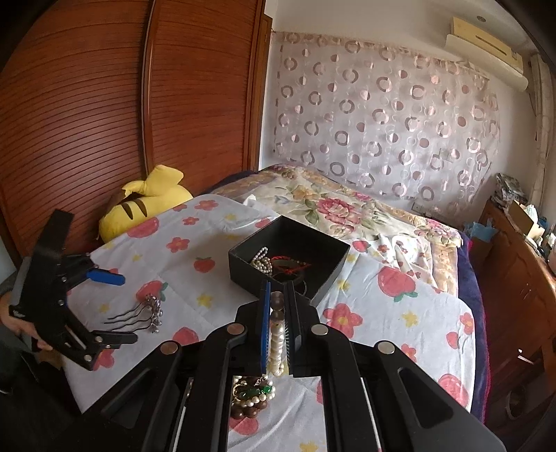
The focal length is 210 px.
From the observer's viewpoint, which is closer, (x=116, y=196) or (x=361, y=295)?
(x=361, y=295)

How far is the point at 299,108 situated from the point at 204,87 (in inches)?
51.87

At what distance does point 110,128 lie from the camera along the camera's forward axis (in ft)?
1.861

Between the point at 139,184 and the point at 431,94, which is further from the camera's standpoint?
the point at 431,94

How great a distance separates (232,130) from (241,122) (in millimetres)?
92

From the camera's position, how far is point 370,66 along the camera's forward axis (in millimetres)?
1338

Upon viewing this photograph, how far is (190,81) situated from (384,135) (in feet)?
5.348

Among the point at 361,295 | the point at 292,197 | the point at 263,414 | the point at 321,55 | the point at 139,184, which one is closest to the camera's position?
the point at 263,414

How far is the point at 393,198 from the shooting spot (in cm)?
183.7

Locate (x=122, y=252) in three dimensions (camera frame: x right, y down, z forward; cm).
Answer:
(-28.9, 3.4, 32.6)

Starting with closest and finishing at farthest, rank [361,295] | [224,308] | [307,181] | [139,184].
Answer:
1. [224,308]
2. [361,295]
3. [139,184]
4. [307,181]

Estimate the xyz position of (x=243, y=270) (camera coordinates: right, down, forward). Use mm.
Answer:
(-44, 46, 273)

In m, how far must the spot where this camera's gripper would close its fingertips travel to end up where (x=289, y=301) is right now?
0.030

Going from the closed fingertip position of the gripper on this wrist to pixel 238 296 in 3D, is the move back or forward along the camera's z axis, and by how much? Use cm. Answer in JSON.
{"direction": "forward", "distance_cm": 15.7}

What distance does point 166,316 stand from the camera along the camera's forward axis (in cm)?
24.2

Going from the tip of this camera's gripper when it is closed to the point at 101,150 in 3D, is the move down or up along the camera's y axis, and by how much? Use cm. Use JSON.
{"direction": "up", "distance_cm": 36.4}

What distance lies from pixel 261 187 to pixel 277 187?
0.096 metres

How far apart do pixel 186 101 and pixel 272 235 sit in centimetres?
86.9

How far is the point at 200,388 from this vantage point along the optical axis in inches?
1.90

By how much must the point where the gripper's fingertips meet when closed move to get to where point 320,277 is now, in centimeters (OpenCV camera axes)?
(6.8, 3.1, 19.7)

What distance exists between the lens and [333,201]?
1186 mm

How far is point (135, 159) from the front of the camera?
0.731 m

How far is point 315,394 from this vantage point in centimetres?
18.0

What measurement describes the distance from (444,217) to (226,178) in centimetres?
191.6

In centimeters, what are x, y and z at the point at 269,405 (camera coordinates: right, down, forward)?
(-0.7, 17.4, 16.8)

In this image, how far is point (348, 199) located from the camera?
1.240 metres

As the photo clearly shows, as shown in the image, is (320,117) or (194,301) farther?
(320,117)
